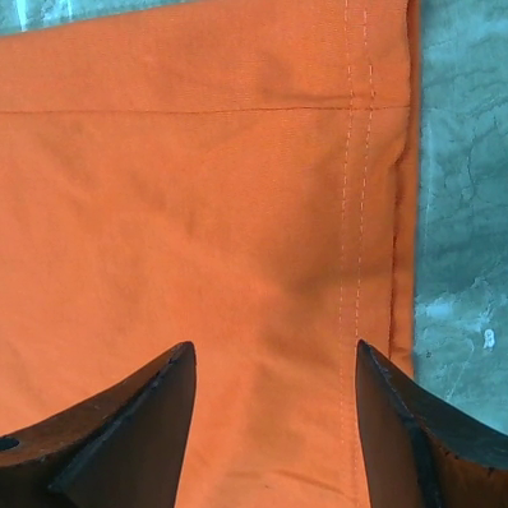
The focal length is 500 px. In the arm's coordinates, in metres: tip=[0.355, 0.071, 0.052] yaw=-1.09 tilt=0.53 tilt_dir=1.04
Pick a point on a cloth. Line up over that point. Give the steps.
Cloth: at (109, 190)
Spot straight below the gripper: (309, 300)
Gap right in the picture ≈ -0.078 m
Gap up in the picture ≈ 0.037 m
Picture right, in the arm's axes = (cos(yaw), sin(yaw)) = (cos(-1.09), sin(-1.09)) = (0.462, -0.887)
Picture up, in the arm's axes = (-sin(yaw), cos(yaw)) = (0.887, 0.462)
Move = gap right × picture right + gap up × picture up = -0.078 × (0.462, -0.887) + 0.037 × (0.887, 0.462) = (-0.003, 0.086) m
Target = tip + move = (0.355, 0.071) + (-0.003, 0.086) = (0.352, 0.157) m
Length of the move = √((-0.003)² + 0.086²) = 0.086 m
Lined up to begin with (within 0.02 m)? 0.086 ≥ 0.02, so no
